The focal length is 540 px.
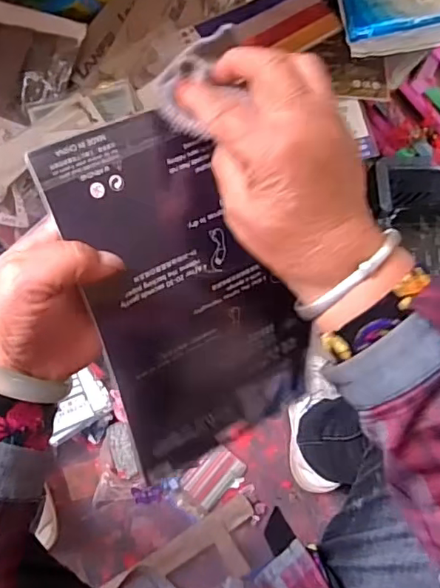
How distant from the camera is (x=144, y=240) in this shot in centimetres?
39.3

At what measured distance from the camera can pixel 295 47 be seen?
0.761m

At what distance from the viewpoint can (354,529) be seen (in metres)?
0.431

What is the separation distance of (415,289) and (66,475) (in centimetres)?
61.7

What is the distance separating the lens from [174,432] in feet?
1.292

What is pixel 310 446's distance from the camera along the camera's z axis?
2.324 ft

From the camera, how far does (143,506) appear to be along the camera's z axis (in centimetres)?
75.8

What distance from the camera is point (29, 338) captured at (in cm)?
27.5

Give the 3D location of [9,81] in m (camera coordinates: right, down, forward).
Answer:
(-0.280, -0.279, 0.689)

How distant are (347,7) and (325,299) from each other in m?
0.631

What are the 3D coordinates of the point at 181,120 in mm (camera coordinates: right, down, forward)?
(-23, -97, 301)

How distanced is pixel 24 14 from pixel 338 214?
24.42 inches

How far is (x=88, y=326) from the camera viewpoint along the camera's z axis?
0.302m

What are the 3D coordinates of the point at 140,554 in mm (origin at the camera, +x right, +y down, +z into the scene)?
(-115, 365, 747)

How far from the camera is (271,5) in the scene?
2.516 ft

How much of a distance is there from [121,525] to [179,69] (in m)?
0.647

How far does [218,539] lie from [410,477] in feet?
1.601

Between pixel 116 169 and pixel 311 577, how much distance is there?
13.01 inches
